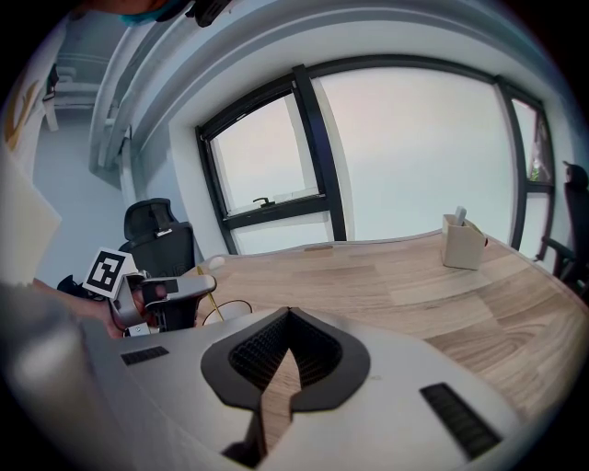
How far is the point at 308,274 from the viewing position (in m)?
0.40

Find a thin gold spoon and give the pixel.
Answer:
[216,309]

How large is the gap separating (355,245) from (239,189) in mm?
895

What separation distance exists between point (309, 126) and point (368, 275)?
0.78m

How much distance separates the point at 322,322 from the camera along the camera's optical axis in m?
0.08

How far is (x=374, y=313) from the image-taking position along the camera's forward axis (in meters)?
0.21

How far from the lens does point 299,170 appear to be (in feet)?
2.69

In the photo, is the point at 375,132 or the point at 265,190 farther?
the point at 265,190

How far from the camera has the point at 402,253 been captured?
35.8 cm

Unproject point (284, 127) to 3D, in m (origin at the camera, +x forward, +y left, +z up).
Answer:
(0.740, 0.061, 0.689)

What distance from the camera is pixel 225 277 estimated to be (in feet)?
1.59

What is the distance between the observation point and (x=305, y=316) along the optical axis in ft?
0.29

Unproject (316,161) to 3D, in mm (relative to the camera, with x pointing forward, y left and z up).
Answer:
(717, -121, 424)

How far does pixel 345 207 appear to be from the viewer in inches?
30.69

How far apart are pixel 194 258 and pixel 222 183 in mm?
598

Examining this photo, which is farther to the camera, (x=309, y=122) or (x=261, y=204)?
(x=261, y=204)

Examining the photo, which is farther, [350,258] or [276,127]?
[276,127]

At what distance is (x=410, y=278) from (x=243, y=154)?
1.12 m
